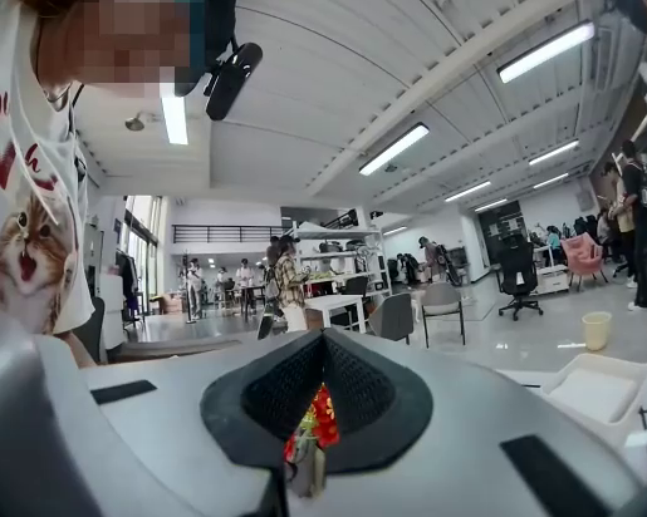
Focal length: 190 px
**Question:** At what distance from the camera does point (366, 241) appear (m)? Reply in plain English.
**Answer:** It's roughly 4.12 m from the lens.

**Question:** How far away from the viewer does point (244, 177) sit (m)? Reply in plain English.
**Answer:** 3.09 m.

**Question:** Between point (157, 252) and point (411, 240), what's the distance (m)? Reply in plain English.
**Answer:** Straight line: 8.11 m.

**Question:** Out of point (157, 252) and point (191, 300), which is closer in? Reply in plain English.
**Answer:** Pretty sure it's point (191, 300).

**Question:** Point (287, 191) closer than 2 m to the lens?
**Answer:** Nope

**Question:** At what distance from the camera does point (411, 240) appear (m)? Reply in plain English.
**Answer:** Depth: 4.84 m.

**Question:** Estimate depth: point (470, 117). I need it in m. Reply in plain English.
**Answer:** Maybe 1.94 m.

